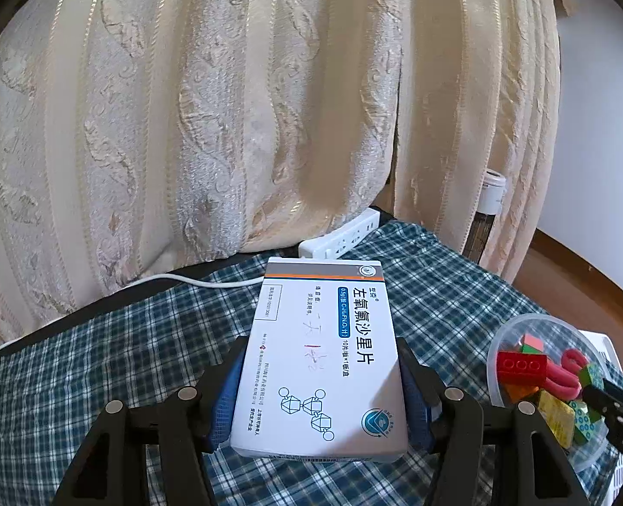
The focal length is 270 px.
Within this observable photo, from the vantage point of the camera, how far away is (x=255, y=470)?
16.7 cm

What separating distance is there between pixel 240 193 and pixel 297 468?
12.51 inches

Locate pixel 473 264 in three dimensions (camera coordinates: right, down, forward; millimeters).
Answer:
(285, 16, 407)

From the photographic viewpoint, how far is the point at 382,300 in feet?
0.395

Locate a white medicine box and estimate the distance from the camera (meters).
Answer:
(321, 359), 0.099 meters

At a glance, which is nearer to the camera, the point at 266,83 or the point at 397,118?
the point at 266,83

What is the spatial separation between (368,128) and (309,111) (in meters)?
0.119

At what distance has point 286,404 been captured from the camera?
84 mm

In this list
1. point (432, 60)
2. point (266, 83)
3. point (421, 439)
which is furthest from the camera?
point (432, 60)

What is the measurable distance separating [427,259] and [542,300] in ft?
5.417

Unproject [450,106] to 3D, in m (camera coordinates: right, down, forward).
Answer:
(0.278, -0.304, 0.426)

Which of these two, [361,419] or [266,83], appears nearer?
[361,419]

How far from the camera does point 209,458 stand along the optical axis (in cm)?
17.3

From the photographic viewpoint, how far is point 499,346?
232mm

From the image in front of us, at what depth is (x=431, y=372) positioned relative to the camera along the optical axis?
82 mm

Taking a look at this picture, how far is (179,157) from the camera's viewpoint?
0.848 feet

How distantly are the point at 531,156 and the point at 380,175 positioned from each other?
1000 millimetres

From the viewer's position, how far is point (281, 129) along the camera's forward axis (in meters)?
0.381

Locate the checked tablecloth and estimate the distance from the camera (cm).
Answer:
[103, 367], 23.9 cm
